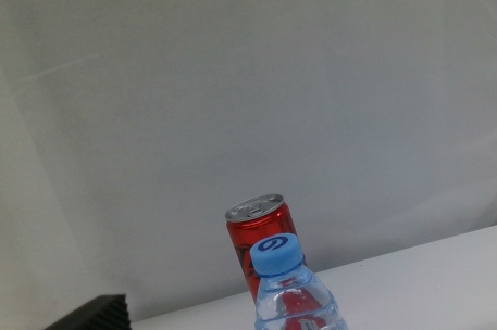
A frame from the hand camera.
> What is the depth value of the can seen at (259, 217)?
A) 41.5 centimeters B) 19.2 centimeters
A
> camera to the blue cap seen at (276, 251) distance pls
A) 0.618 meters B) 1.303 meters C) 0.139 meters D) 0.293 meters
D
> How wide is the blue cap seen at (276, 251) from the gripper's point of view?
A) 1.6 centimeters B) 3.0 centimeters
B
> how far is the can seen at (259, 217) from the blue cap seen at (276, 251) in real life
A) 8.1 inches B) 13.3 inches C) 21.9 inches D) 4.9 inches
D
